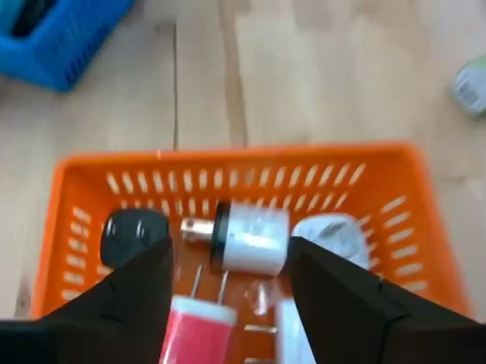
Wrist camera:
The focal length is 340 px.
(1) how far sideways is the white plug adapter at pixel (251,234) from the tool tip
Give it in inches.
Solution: Maybe 0.4 in right.
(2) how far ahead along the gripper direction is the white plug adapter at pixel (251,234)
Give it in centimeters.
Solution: Around 3.7 cm forward.
